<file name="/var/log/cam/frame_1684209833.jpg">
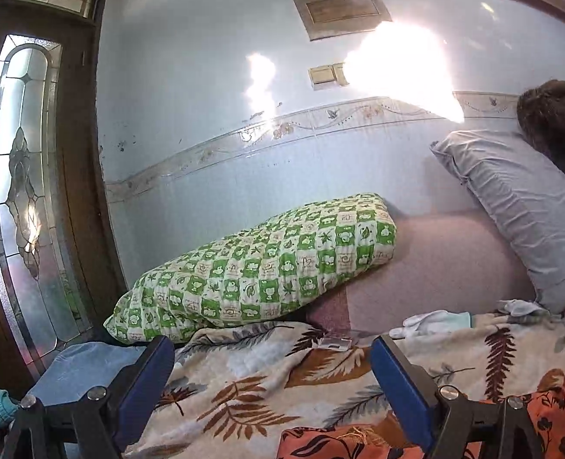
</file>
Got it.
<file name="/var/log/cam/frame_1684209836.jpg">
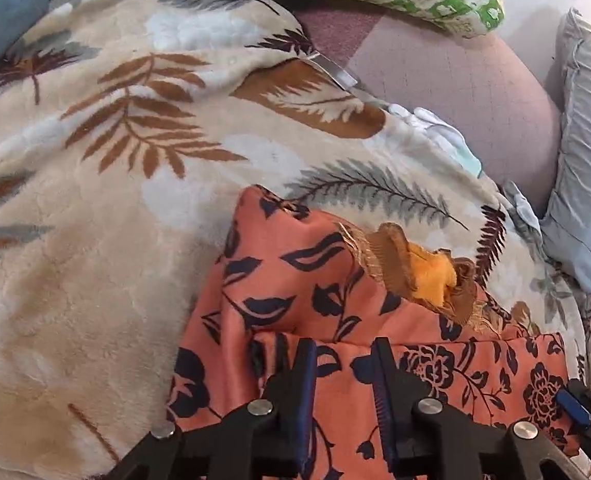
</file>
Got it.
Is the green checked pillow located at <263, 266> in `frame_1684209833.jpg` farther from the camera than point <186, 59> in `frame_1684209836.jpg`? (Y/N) Y.
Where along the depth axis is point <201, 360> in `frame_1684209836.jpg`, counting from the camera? 5.7 inches.
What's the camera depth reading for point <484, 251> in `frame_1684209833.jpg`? 18.0 inches.
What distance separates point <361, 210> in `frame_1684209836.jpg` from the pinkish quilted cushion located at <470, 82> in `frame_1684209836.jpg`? 11.9 inches.
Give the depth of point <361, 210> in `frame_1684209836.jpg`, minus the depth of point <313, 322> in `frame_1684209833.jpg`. -11.0 inches.
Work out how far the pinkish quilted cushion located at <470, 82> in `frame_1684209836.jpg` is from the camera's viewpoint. 14.6 inches.
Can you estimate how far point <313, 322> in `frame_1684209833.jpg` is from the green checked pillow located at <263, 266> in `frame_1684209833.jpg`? 7.0 inches.
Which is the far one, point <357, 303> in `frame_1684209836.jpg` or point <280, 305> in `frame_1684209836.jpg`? Point <357, 303> in `frame_1684209836.jpg`.
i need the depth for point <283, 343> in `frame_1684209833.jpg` 18.8 inches.
